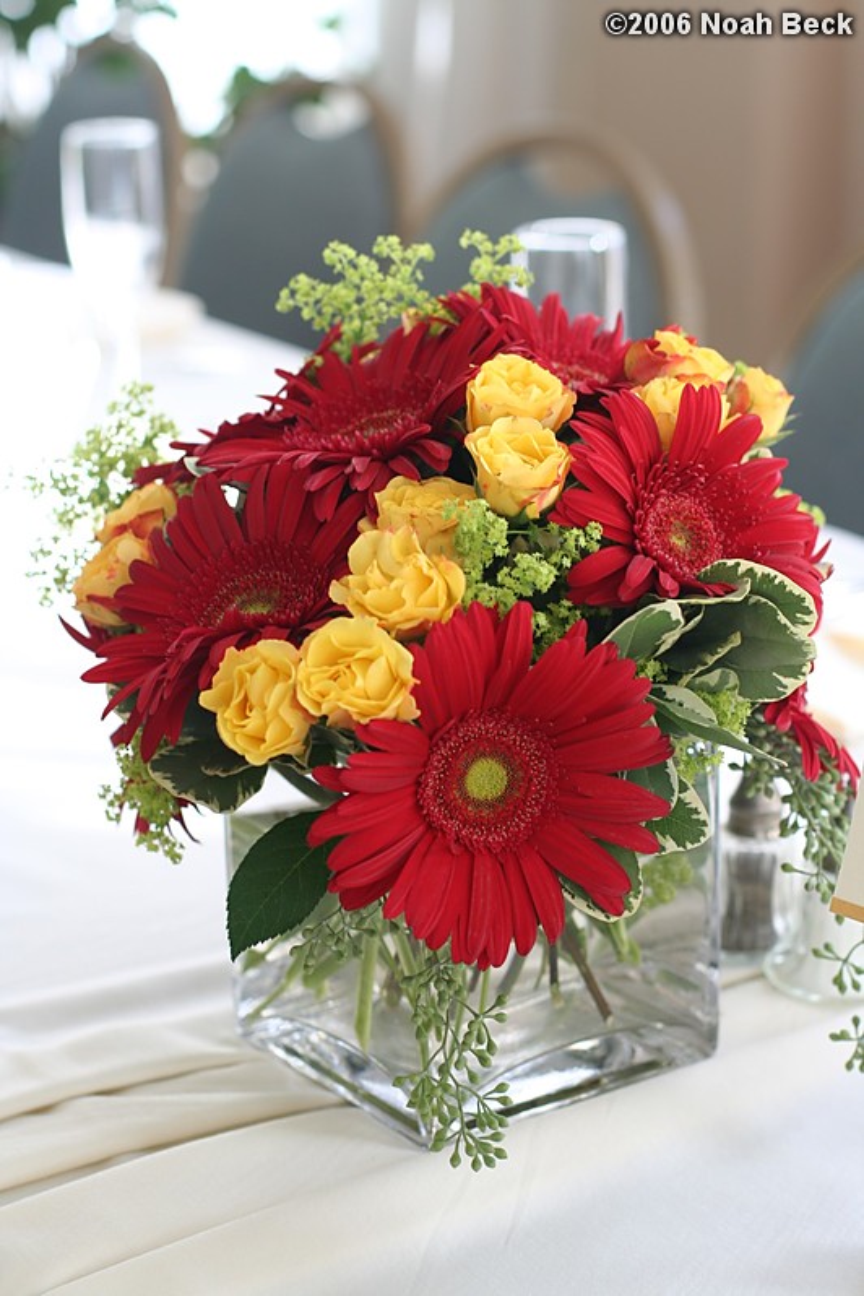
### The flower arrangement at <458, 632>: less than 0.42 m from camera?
no

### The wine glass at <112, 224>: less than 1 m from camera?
no

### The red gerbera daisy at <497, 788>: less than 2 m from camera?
yes

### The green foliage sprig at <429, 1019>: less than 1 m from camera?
yes

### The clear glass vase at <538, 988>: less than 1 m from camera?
yes

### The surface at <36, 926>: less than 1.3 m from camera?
yes

